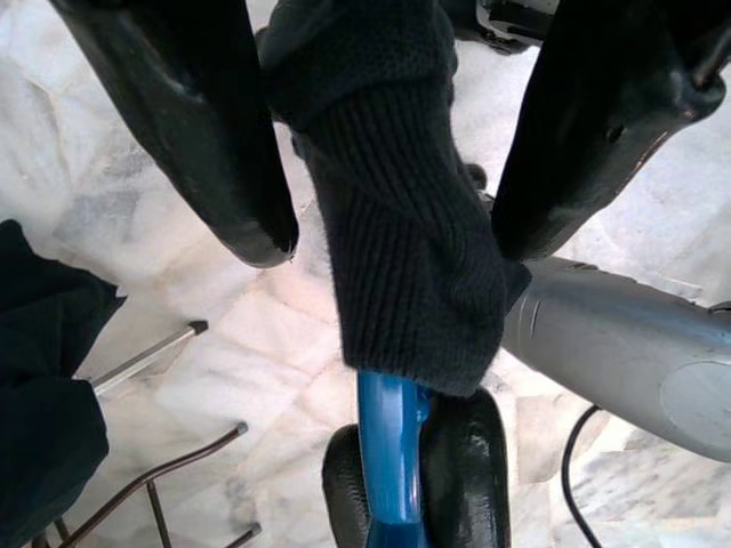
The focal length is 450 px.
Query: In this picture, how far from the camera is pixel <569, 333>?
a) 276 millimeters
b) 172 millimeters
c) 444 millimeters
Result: a) 276 millimeters
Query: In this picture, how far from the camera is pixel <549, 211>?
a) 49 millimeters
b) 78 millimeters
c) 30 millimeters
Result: b) 78 millimeters
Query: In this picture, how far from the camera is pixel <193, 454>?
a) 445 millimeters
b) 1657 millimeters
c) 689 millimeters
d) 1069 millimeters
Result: d) 1069 millimeters
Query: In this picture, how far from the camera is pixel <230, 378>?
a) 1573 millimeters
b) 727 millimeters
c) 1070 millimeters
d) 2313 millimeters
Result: c) 1070 millimeters
